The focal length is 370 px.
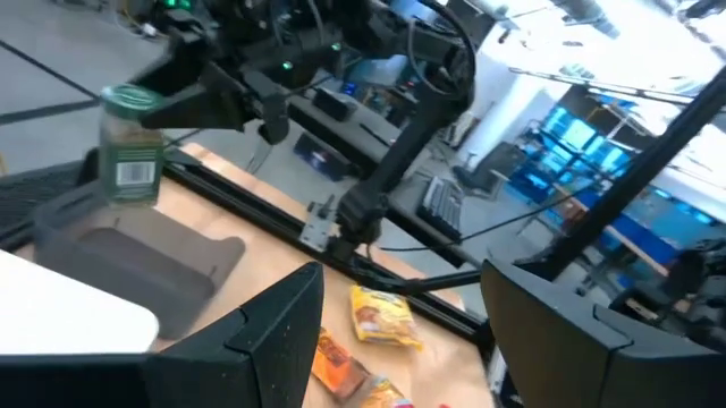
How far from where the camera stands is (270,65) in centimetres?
33.2

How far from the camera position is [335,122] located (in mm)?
1066

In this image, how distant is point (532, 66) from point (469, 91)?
15.543 feet

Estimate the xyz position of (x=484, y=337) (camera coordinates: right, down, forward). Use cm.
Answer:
(25.1, 27.3, 77.3)

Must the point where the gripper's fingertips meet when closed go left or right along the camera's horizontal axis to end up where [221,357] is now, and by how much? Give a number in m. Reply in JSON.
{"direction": "left", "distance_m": 0.032}

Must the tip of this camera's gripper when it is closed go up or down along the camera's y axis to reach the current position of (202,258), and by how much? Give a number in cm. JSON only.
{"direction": "down", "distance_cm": 5.2}

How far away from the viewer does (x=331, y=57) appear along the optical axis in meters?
0.379

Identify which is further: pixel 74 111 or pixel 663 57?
pixel 663 57

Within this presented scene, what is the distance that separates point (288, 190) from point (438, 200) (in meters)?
1.810

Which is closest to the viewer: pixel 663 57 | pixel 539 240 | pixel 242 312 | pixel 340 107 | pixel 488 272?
pixel 242 312

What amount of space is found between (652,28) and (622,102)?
808 millimetres

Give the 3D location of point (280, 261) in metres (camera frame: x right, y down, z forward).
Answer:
(-0.150, 0.094, 0.646)

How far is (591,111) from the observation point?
435.0 cm

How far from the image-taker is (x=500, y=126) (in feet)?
16.004

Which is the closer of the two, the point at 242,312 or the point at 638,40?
the point at 242,312

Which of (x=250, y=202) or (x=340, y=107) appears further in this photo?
(x=340, y=107)

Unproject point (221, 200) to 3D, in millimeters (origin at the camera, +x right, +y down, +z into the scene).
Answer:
(-265, -15, 675)

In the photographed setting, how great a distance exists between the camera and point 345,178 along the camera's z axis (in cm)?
350.3

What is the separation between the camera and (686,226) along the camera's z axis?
3387 mm

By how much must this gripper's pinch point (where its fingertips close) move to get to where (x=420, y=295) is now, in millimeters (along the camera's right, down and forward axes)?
(107, 169, 684)

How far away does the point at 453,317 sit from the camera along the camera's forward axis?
0.802 meters

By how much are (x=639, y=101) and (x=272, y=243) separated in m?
4.779

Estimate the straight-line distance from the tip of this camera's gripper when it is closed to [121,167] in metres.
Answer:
0.295

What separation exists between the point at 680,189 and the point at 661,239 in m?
0.642

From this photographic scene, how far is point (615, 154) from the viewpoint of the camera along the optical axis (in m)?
4.347

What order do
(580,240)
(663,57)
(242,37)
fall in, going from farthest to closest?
1. (663,57)
2. (580,240)
3. (242,37)

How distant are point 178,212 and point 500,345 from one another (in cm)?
61.0
